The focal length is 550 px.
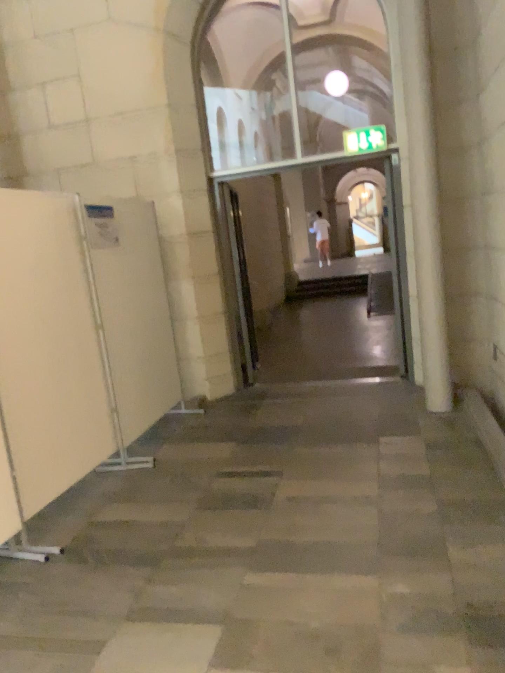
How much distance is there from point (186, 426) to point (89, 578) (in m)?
2.09

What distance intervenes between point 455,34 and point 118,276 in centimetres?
297

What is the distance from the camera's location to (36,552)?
286cm

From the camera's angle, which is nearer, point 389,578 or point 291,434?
point 389,578

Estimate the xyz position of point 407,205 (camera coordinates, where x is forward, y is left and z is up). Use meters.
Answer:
(4.21, -1.18, 0.99)

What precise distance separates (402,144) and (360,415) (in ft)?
6.95

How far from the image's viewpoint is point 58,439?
3324mm

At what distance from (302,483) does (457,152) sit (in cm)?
303

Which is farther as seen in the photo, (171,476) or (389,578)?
(171,476)

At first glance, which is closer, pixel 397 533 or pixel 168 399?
pixel 397 533

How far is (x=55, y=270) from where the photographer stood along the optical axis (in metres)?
3.40

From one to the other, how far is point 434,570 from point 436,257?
8.39ft

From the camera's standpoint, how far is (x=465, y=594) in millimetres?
2213

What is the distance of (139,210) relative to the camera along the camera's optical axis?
4602 mm

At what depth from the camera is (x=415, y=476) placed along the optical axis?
10.8ft

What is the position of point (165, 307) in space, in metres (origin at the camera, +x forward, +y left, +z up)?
(4.96, 0.79, 0.24)

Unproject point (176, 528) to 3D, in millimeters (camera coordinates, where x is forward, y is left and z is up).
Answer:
(2996, 420, -1054)

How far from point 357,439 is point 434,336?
3.54 feet

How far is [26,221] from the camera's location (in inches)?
126

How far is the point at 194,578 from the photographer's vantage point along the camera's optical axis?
8.28 feet

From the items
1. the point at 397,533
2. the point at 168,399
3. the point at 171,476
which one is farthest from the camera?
the point at 168,399

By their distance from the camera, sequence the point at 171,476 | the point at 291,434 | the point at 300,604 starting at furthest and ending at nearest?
the point at 291,434, the point at 171,476, the point at 300,604

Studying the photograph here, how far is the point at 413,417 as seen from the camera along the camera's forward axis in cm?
428
